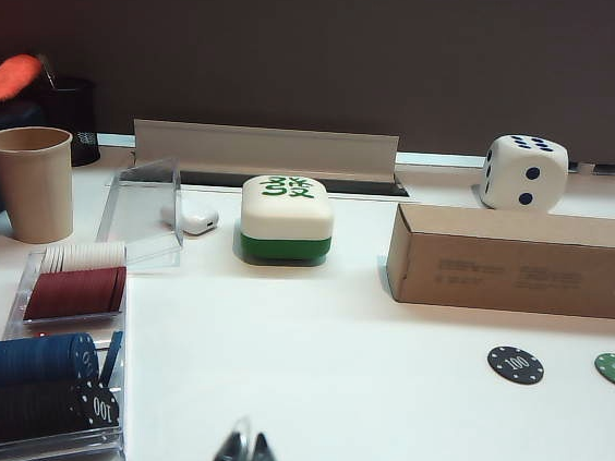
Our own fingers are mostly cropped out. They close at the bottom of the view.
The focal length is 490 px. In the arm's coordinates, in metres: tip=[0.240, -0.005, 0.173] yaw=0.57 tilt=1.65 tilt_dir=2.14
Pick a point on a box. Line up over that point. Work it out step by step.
Box: at (514, 262)
Where the gripper would land: below the image
Offset right in the image ≈ 0.189 m
Offset up in the image ≈ 0.298 m
Image right, in the arm's axes = (cos(yaw), sin(yaw)) = (cos(0.57), sin(0.57)) = (0.842, 0.540)
Image up, in the arm's axes = (-sin(yaw), cos(yaw)) = (-0.540, 0.842)
Move = offset right * image right + offset up * image up = 0.189 * (0.842, 0.540) + 0.298 * (-0.540, 0.842) = (-0.002, 0.353) m
Goal = tip + move = (0.240, -0.005) + (-0.002, 0.353) = (0.238, 0.348) m
Distance to move = sqrt((-0.002)^2 + 0.353^2) = 0.353 m
Lined up to begin with (within 0.02 m)? 0.353 >= 0.02, so no
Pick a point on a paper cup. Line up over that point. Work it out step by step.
Paper cup: at (32, 181)
Where the gripper would land: below the image
Offset right in the image ≈ -0.223 m
Offset up in the image ≈ 0.351 m
Image right, in the arm's axes = (cos(yaw), sin(yaw)) = (cos(0.57), sin(0.57)) = (0.842, 0.540)
Image up, in the arm's axes = (-sin(yaw), cos(yaw)) = (-0.540, 0.842)
Move = offset right * image right + offset up * image up = -0.223 * (0.842, 0.540) + 0.351 * (-0.540, 0.842) = (-0.377, 0.175) m
Goal = tip + move = (0.240, -0.005) + (-0.377, 0.175) = (-0.137, 0.170) m
Distance to move = sqrt((-0.377)^2 + 0.175^2) = 0.416 m
Lined up to begin with (within 0.02 m)? 0.416 >= 0.02, so no
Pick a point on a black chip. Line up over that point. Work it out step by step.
Black chip: at (514, 364)
Where the gripper would land: below the image
Offset right in the image ≈ 0.172 m
Offset up in the image ≈ 0.227 m
Image right, in the arm's axes = (cos(yaw), sin(yaw)) = (cos(0.57), sin(0.57)) = (0.842, 0.540)
Image up, in the arm's axes = (-sin(yaw), cos(yaw)) = (-0.540, 0.842)
Move = offset right * image right + offset up * image up = 0.172 * (0.842, 0.540) + 0.227 * (-0.540, 0.842) = (0.022, 0.284) m
Goal = tip + move = (0.240, -0.005) + (0.022, 0.284) = (0.262, 0.279) m
Distance to move = sqrt(0.022^2 + 0.284^2) = 0.285 m
Lined up to begin with (within 0.02 m)? 0.285 >= 0.02, so no
